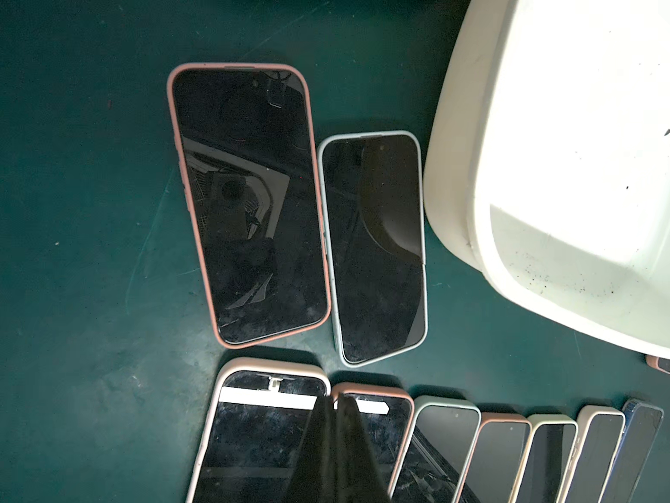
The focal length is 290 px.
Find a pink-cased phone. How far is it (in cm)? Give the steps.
Position in the image: (239, 67)
Edge pixels: (188, 210), (320, 188)
Size in the image = sqrt((320 - 188)**2 + (210 - 188)**2) = 134 px
Physical size ~ 7.6 cm
Depth = focal length * physical size / size in the image = 290 * 7.6 / 134 = 16.4 cm
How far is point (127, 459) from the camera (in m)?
0.169
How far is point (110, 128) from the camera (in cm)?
14.5
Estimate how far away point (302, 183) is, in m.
0.178
